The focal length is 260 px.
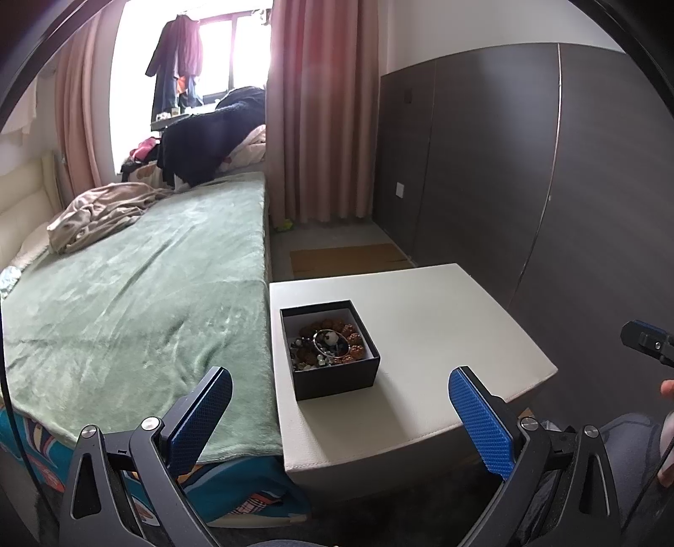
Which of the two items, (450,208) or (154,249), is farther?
(450,208)

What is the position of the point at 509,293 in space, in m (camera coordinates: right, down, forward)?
(0.623, 0.002, 0.801)

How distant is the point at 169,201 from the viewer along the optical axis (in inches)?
44.74

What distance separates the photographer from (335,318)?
382 mm

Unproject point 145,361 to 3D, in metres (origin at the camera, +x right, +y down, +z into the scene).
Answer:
(-0.317, 0.113, 0.326)

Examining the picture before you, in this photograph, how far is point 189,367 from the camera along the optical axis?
0.328 meters

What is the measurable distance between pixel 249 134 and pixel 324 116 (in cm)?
54.3

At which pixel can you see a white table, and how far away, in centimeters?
(434, 320), 43.6 centimeters

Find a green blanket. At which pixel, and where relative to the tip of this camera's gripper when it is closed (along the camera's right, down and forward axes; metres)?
(139, 295), offset (-0.453, -0.029, 0.331)

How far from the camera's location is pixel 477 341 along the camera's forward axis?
0.389 metres

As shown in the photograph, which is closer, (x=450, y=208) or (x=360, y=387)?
(x=360, y=387)

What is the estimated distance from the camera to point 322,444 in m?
0.255

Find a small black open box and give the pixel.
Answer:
(330, 349)

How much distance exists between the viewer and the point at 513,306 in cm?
79.0

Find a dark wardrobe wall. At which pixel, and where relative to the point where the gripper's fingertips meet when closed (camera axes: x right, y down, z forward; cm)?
(527, 168), offset (61.8, -44.2, 48.4)

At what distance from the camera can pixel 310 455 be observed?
0.242m

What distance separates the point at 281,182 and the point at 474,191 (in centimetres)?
120.5

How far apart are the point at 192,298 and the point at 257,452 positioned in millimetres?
344

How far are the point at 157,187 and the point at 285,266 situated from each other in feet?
3.914

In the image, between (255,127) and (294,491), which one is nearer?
(294,491)

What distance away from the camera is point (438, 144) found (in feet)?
3.453
